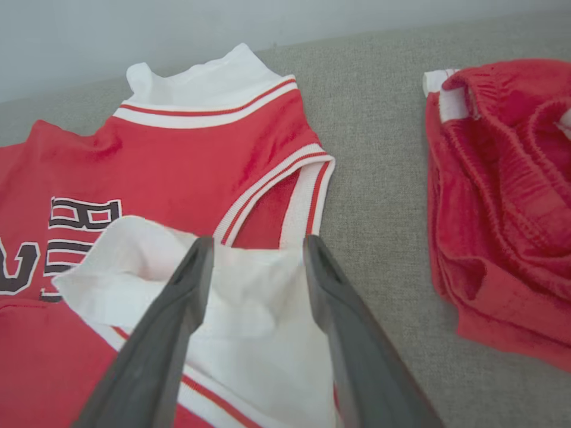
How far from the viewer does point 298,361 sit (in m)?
0.126

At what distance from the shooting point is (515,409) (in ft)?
0.381

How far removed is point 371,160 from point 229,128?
9.7 centimetres

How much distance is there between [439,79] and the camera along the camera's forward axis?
175 millimetres

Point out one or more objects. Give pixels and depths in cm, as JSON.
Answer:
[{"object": "white strap", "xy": [257, 308], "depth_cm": 12.2}]

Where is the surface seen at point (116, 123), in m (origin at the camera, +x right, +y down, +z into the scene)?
(-0.133, -0.071, 0.221)

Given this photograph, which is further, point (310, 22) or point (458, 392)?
point (310, 22)

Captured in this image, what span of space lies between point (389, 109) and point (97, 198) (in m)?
0.208

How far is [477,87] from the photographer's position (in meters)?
0.138

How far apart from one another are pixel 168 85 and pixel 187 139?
0.245 ft

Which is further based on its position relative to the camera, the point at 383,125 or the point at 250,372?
the point at 383,125

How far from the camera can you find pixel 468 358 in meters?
0.126

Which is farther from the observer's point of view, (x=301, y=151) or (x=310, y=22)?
(x=310, y=22)

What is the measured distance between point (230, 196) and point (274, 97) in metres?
0.077

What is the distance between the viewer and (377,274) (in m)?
0.146

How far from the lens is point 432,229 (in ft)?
0.485

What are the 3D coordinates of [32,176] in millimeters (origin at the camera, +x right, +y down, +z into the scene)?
(-205, -31, 221)

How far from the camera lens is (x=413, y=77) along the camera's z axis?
7.85 inches
